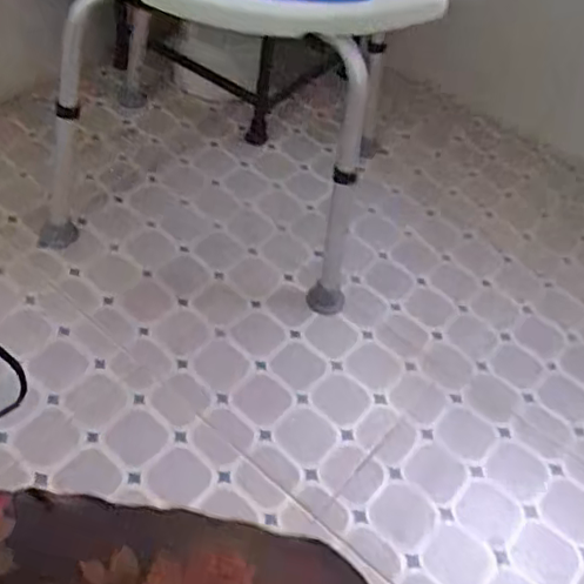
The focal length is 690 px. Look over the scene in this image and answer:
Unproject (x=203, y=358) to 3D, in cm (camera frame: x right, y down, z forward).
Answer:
(-12.3, 9.3, 97.0)

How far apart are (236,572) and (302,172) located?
106.3 cm

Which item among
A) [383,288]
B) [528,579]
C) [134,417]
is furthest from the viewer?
[383,288]

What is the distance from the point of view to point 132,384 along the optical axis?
3.044 ft

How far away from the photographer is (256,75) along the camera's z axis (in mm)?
1364

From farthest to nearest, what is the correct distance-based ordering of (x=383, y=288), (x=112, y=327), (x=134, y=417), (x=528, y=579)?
(x=383, y=288) > (x=112, y=327) > (x=134, y=417) > (x=528, y=579)

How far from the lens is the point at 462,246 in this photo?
3.842 ft

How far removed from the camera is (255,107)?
1398 millimetres

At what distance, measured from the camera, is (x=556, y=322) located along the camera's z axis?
43.22 inches

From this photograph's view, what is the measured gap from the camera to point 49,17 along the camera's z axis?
1.147 metres

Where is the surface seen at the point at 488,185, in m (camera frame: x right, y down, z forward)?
(0.378, -0.207, 1.347)

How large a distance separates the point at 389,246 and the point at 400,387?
275 mm

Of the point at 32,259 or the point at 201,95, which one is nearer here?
the point at 32,259

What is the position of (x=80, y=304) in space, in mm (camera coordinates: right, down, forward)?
(-312, 19, 1015)

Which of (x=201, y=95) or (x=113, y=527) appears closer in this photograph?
(x=113, y=527)

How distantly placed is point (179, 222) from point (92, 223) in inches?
5.59

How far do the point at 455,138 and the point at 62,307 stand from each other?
797 millimetres

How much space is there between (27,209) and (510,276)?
803 millimetres

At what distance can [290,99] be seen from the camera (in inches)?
54.85

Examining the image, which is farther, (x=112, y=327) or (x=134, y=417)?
(x=112, y=327)

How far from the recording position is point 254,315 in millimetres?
1021

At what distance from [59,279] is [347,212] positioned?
496 mm

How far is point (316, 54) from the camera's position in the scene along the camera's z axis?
1240mm
